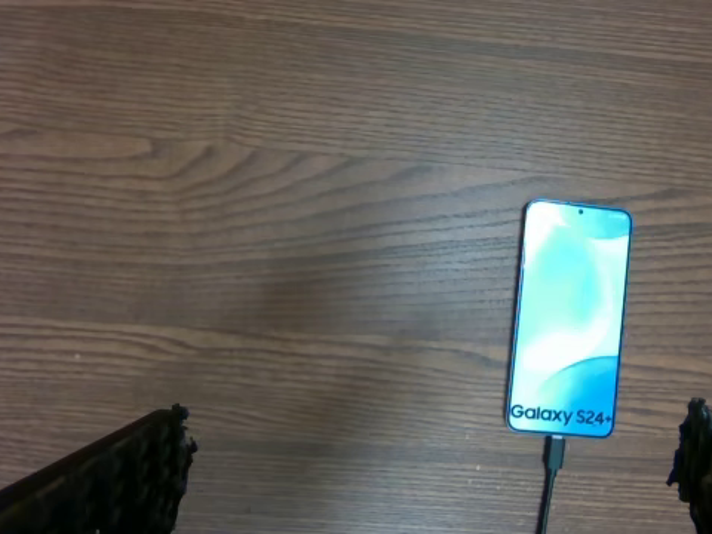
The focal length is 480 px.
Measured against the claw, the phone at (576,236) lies right.
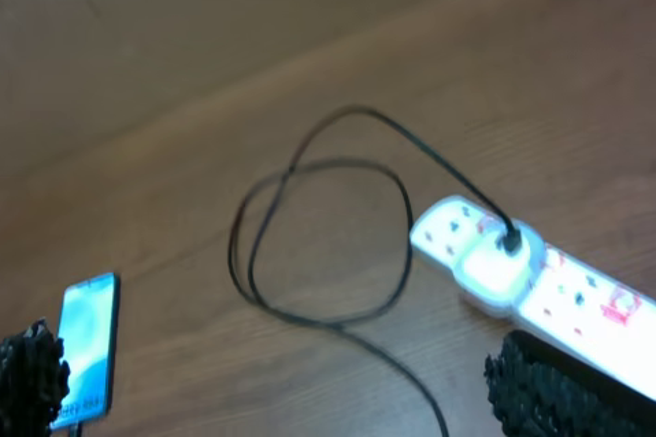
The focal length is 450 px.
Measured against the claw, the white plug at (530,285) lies right.
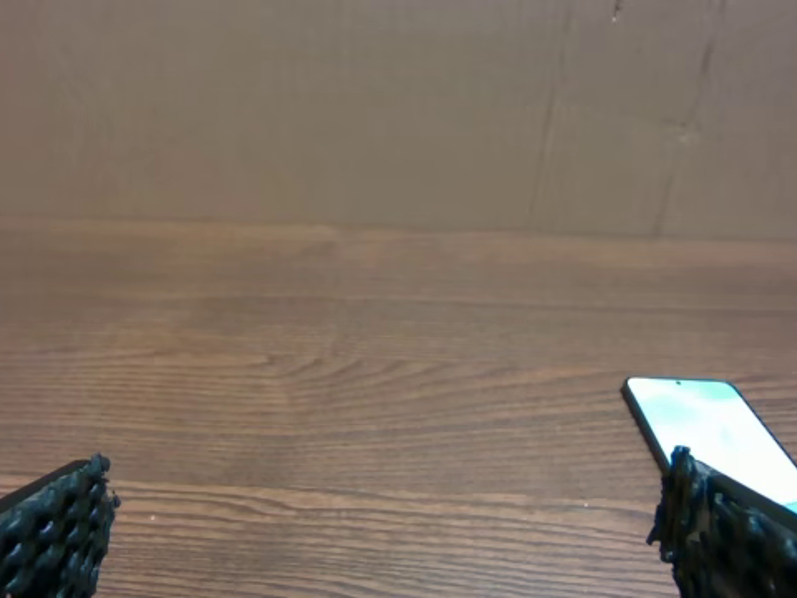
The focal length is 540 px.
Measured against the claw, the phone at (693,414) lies right.
